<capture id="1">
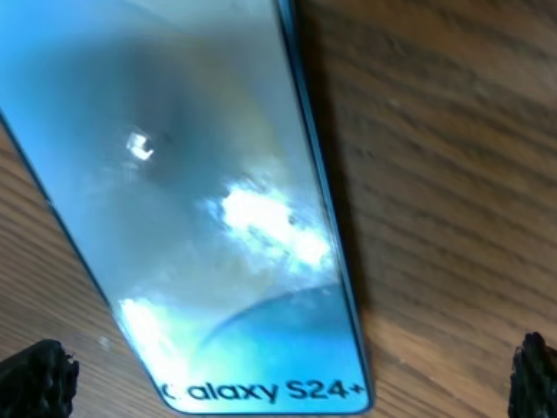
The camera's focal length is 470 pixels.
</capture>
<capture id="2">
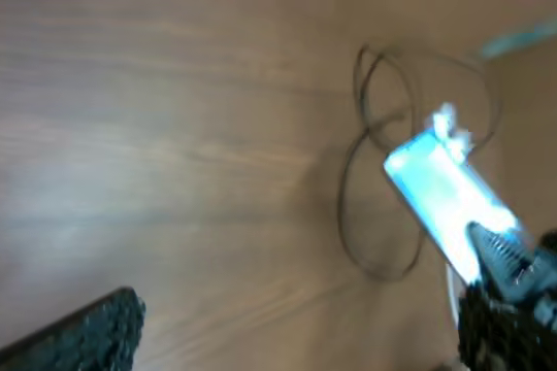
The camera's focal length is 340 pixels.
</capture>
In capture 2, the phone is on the right.
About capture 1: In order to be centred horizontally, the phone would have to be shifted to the right.
